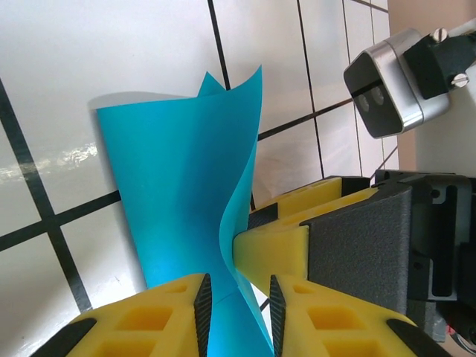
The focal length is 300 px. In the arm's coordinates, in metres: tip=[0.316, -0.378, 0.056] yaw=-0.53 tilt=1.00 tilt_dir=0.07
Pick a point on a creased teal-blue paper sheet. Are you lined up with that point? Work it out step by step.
Creased teal-blue paper sheet: at (182, 154)
Spot straight below the gripper: (157, 265)
Offset right in the image ~ 0.012 m
Offset up in the image ~ 0.047 m
Image right, in the arm's axes = (cos(yaw), sin(yaw)) = (cos(-0.53), sin(-0.53)) = (0.863, -0.506)
Image up, in the arm's axes = (-sin(yaw), cos(yaw)) = (0.506, 0.863)
Move = offset right * image right + offset up * image up = 0.012 * (0.863, -0.506) + 0.047 * (0.506, 0.863) = (0.034, 0.034) m
Target = tip + move = (0.316, -0.378) + (0.034, 0.034) = (0.350, -0.344) m
Length of the move = sqrt(0.034**2 + 0.034**2) = 0.048 m
Lined up (within 0.02 m)? 0.048 >= 0.02, so no
